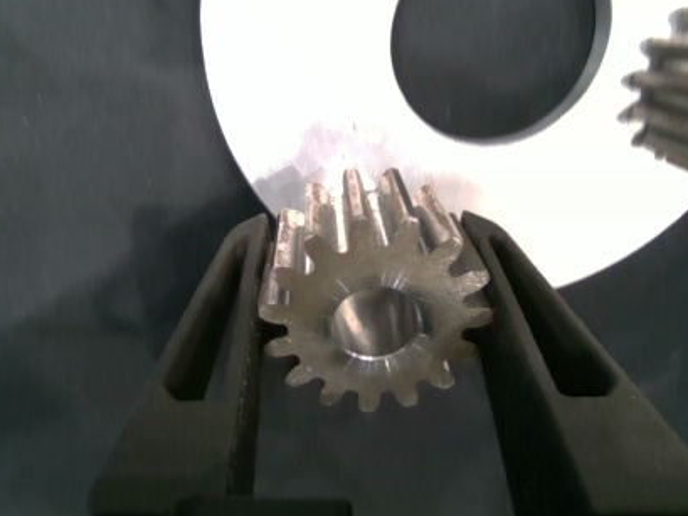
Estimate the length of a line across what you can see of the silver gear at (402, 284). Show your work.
Physical size ≈ 4.0 cm
Edges: (260, 303), (487, 274)
Apparent size = √((487 − 260)² + (303 − 274)²) = 229 px
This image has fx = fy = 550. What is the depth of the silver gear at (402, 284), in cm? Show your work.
Distance from the camera = focal length × physical size ÷ apparent size = 550 × 4.0 ÷ 229 = 9.6 cm
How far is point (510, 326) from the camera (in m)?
0.088
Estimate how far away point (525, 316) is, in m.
0.093
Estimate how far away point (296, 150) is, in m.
0.137
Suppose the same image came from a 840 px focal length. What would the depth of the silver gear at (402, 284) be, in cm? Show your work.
Distance from the camera = focal length × physical size ÷ apparent size = 840 × 4.0 ÷ 229 = 14.7 cm
